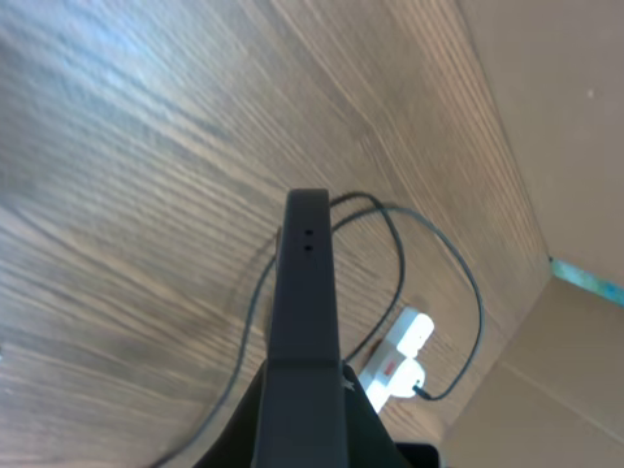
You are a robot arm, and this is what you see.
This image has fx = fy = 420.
Q: Which is at a greater distance from the camera, the point at (150, 242) or the point at (454, 190)?
[A] the point at (150, 242) [B] the point at (454, 190)
A: B
Q: Which has more distance from the camera: the point at (521, 64) or the point at (341, 95)?
[A] the point at (341, 95) [B] the point at (521, 64)
A: B
Q: How far from the camera would you say the point at (168, 404) is?
[A] 0.383 metres [B] 0.268 metres [C] 0.545 metres
A: A
Q: Next: the point at (611, 432) or the point at (506, 336), which is closer to the camera?
[A] the point at (611, 432) [B] the point at (506, 336)
A: A
Q: How far apart, point to point, are the point at (506, 336) and the point at (454, 190)?
[A] 0.269 metres [B] 0.726 metres [C] 0.442 metres
A: C
Q: Estimate the true distance between the point at (611, 432) and the point at (521, 64).
[A] 0.306 metres [B] 0.213 metres [C] 0.442 metres [D] 0.637 metres
A: D
